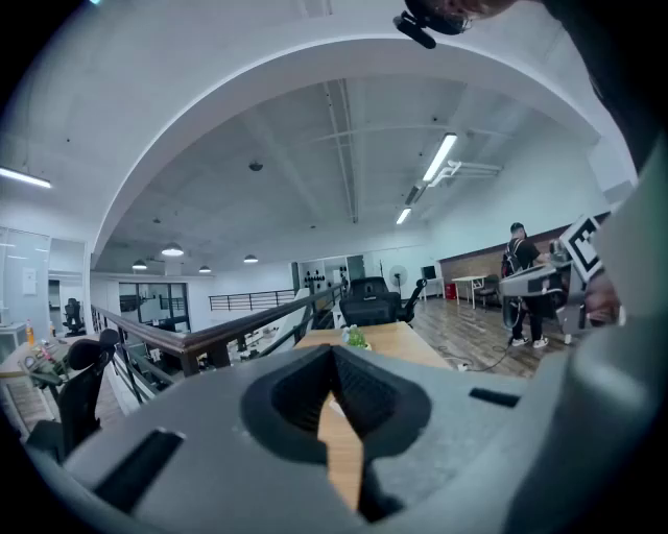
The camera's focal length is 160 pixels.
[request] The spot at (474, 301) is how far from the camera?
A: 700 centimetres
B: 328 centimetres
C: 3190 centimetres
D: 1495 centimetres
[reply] B: 328 centimetres
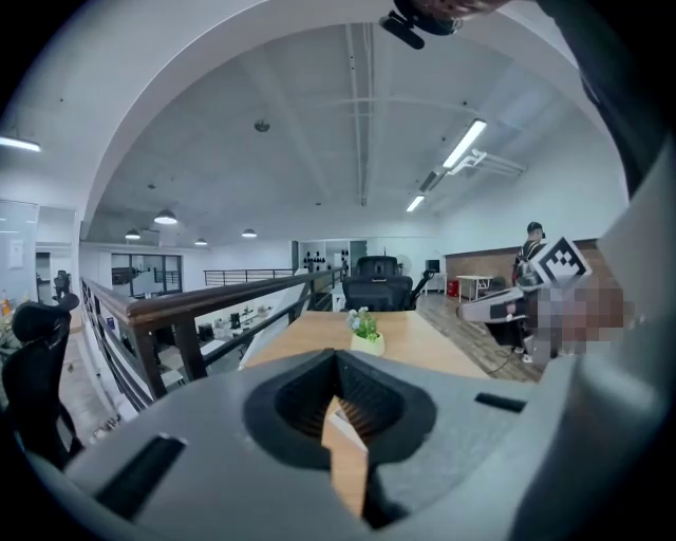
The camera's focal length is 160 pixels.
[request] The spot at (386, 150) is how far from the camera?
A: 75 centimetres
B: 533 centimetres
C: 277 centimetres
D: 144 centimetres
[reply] C: 277 centimetres
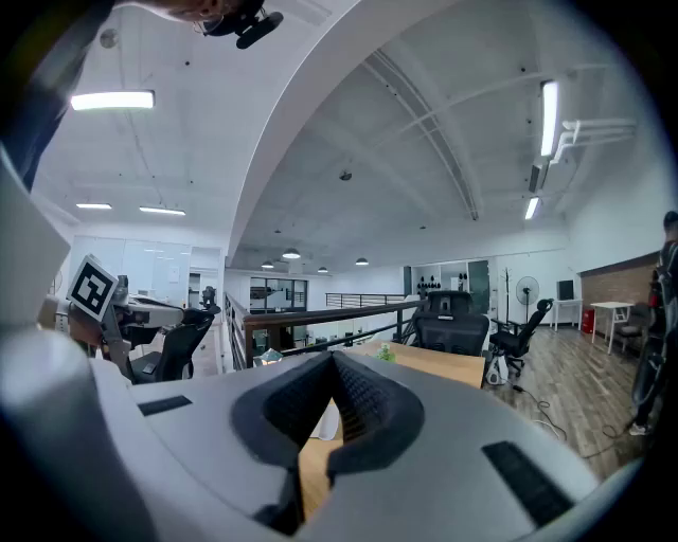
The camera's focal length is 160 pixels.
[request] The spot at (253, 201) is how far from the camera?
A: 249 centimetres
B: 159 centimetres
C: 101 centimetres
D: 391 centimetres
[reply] B: 159 centimetres
